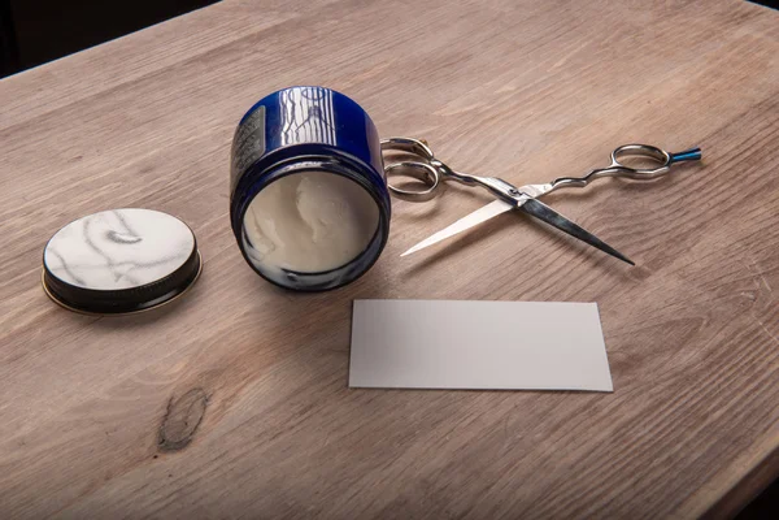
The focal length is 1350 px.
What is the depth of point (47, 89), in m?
0.601
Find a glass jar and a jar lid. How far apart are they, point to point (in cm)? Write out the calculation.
Glass jar: at (308, 189), depth ≈ 48.7 cm
Jar lid: at (120, 261), depth ≈ 49.3 cm
Offset across the image ≈ 7.4 cm
Depth offset = 49.3 − 48.7 = 0.6 cm
Total distance = √(offset across the image² + depth offset²) = √(7.4² + 0.6²) = 7.4 cm
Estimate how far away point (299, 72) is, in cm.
62.1
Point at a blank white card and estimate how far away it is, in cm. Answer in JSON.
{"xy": [477, 345], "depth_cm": 48.5}
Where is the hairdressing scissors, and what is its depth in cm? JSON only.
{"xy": [519, 195], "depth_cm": 53.8}
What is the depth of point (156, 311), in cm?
49.5
